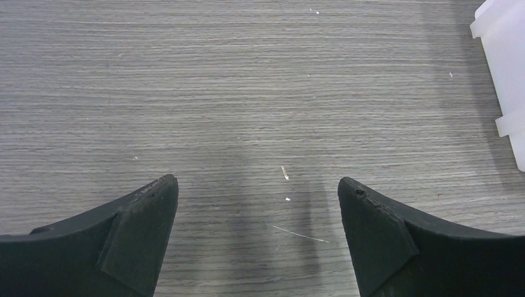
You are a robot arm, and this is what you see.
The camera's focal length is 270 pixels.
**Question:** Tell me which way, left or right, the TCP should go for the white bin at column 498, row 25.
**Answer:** right

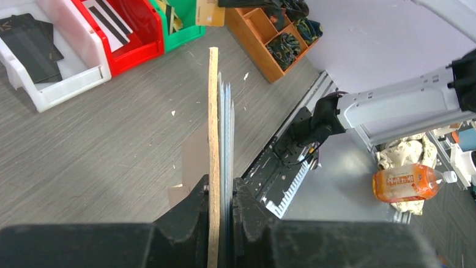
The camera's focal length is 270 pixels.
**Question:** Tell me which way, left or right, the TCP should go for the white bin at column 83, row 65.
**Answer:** left

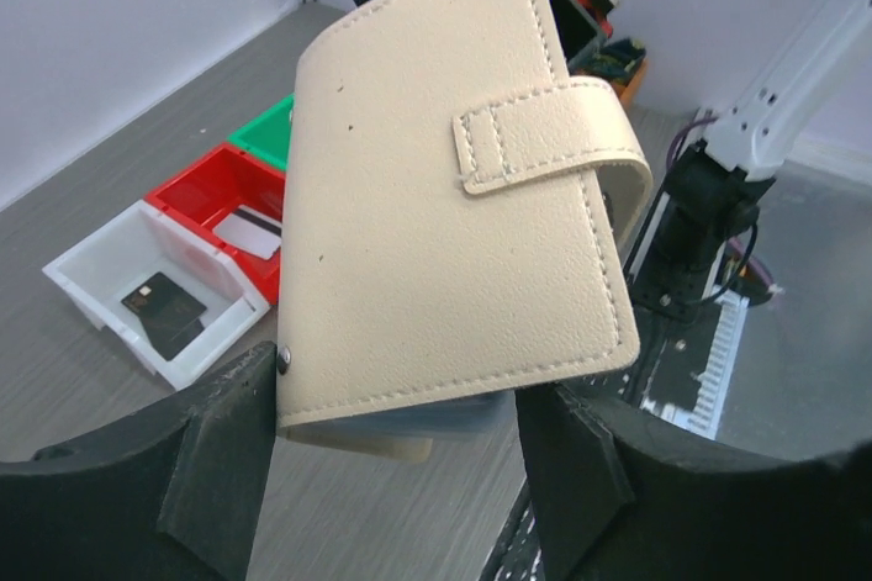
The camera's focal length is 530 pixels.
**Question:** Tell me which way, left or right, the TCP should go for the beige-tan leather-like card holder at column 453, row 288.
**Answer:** right

